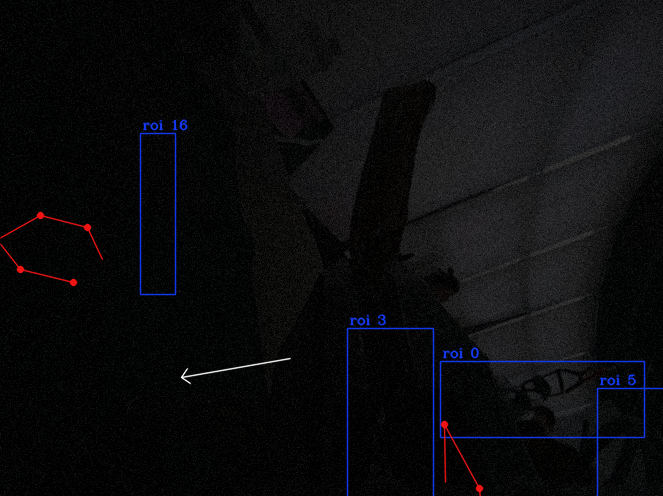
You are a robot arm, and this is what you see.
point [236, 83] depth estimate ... 60.0 centimetres
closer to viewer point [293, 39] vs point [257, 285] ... Point [257, 285]
